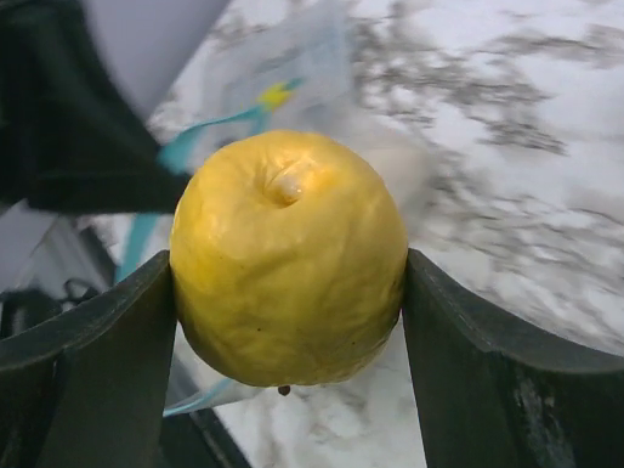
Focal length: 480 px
the yellow lemon-like fruit at (289, 254) width (real): 6.3cm
range to the yellow lemon-like fruit at (289, 254): 11.1cm
